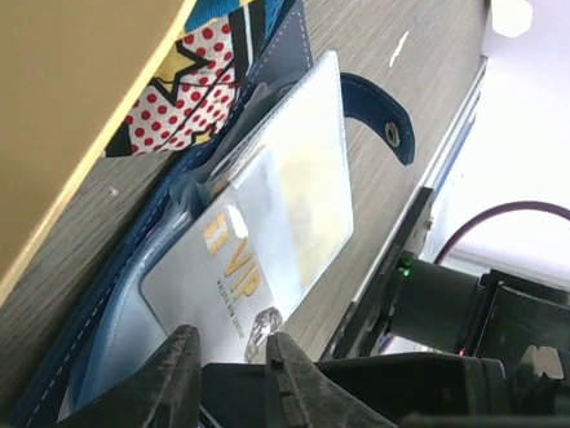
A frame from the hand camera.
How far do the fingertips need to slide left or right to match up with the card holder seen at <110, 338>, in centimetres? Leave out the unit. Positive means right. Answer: -2.8
